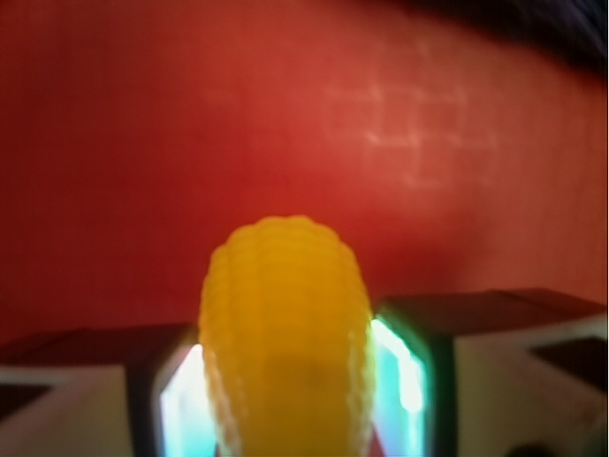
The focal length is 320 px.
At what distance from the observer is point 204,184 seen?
0.086 meters

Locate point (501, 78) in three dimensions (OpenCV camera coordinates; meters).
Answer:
(0.060, -0.043, 0.083)

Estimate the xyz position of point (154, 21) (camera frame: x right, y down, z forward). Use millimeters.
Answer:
(-33, -52, 74)

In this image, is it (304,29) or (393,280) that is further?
(393,280)

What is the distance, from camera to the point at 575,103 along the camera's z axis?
0.086 meters

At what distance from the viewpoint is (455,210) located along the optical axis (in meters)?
0.093

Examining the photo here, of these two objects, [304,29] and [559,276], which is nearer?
[304,29]

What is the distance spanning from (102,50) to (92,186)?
3.5 cm

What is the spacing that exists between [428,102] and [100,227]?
0.098 metres

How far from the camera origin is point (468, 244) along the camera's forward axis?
9.7 cm

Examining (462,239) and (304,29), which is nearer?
(304,29)

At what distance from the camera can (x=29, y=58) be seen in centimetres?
7.4

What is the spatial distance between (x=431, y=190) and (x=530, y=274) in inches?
1.96

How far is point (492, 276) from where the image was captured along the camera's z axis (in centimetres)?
10.1

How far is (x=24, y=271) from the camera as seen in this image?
3.56 inches

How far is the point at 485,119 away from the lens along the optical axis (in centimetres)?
8.5

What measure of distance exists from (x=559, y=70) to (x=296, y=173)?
84 millimetres

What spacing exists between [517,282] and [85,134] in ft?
0.461

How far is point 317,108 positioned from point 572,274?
10.7 cm

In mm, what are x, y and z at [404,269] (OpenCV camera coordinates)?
(36, 12, 98)

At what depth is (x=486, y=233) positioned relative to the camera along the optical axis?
96 millimetres
